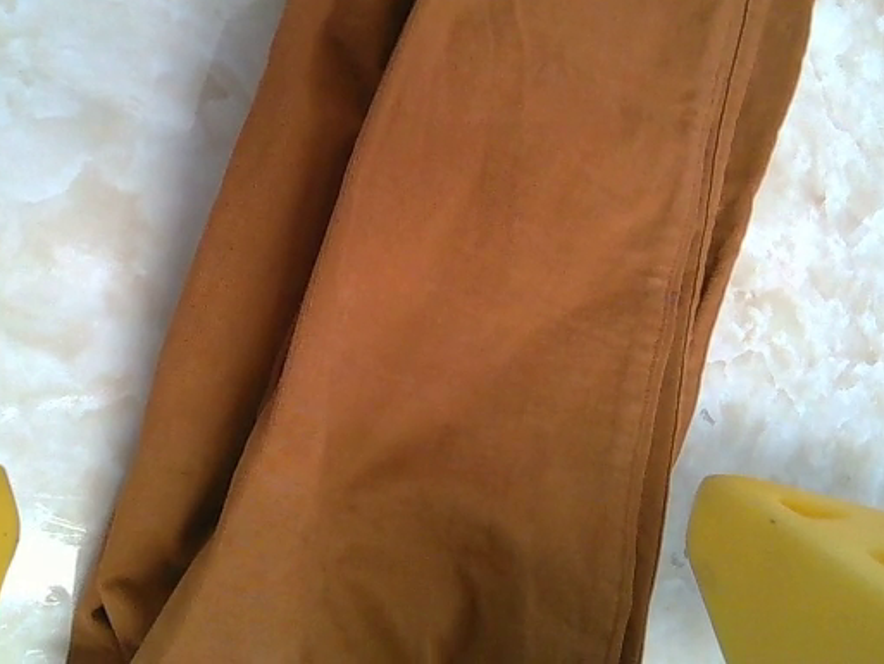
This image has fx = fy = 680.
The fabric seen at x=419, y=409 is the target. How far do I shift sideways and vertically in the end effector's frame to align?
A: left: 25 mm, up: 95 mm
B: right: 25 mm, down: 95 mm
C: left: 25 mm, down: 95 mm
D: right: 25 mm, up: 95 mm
B
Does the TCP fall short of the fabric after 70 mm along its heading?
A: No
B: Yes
B
